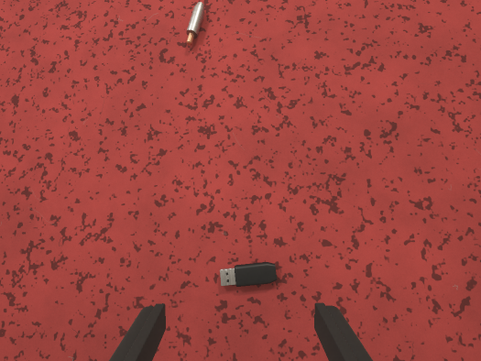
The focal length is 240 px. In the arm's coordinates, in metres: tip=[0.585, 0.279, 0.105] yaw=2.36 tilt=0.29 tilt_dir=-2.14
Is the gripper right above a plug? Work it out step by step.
Plug: at (248, 274)
Going straight down, the gripper lands at: (244, 288)
Gap right in the image: about 0.004 m
Gap up in the image: about 0.011 m
Image right, in the arm's axes = (cos(yaw), sin(yaw)) = (cos(2.36), sin(2.36)) = (-0.710, 0.704)
Image up, in the arm's axes = (-sin(yaw), cos(yaw)) = (-0.704, -0.710)
Move = gap right * image right + gap up * image up = 0.004 * (-0.710, 0.704) + 0.011 * (-0.704, -0.710) = (-0.011, -0.005) m
Goal = tip + move = (0.585, 0.279) + (-0.011, -0.005) = (0.574, 0.274) m
Distance to move = sqrt((-0.011)^2 + (-0.005)^2) = 0.012 m
Lined up (within 0.02 m)? 0.012 < 0.02, so yes
